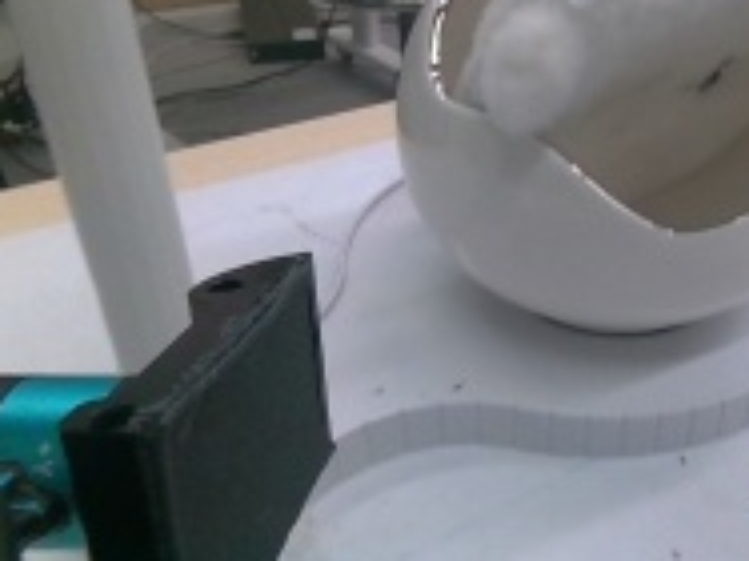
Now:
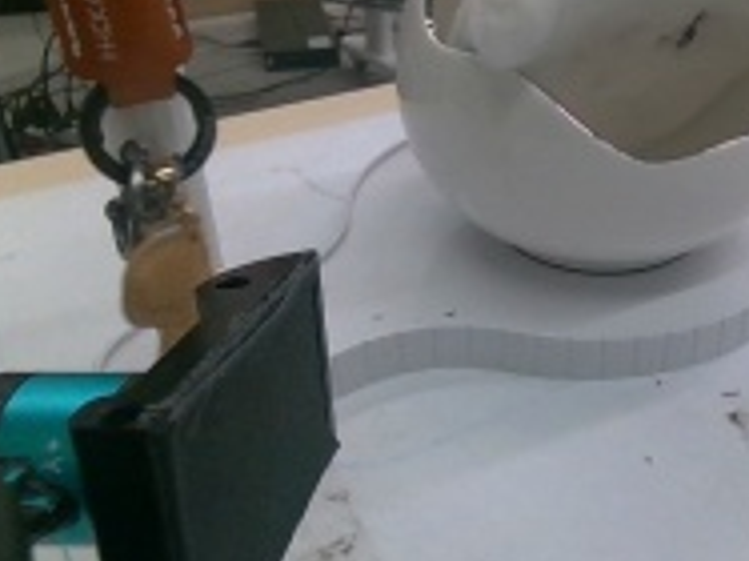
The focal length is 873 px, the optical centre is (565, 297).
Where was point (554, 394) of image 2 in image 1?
[571, 475]
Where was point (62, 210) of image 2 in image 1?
[32, 259]
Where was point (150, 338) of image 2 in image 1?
hidden
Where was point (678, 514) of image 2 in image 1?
out of view
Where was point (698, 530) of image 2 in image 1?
out of view
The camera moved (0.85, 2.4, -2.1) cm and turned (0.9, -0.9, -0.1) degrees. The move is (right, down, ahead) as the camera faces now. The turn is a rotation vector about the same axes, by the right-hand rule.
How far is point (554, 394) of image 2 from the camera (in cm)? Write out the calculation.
In image 1: (571, 475)
Lens distortion: small
Without the rotation = (571, 475) rotated by (-0.9, 0.9, 0.1) degrees = (584, 489)
Disparity in y = 489 − 394 = 95 px
Pixels from centre = 489 − 297 = 192 px
Depth = (focal length × move down − pixels from centre × move ahead) / disparity = (873 × 2.4 − 192 × (-2.1)) / 95 = (2095.2 − (-403.2)) / 95 = 2498.4 / 95 = 26.3 cm
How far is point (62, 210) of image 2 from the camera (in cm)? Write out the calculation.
In image 1: (32, 259)
Lens distortion: small
Without the rotation = (32, 259) rotated by (-0.9, 0.9, 0.1) degrees = (51, 272)
Disparity in y = 272 − 210 = 62 px
Pixels from centre = 272 − 297 = -25 px
Depth = (focal length × move down − pixels from centre × move ahead) / disparity = (873 × 2.4 − (-25) × (-2.1)) / 62 = (2095.2 − 52.5) / 62 = 2042.7 / 62 = 32.9 cm
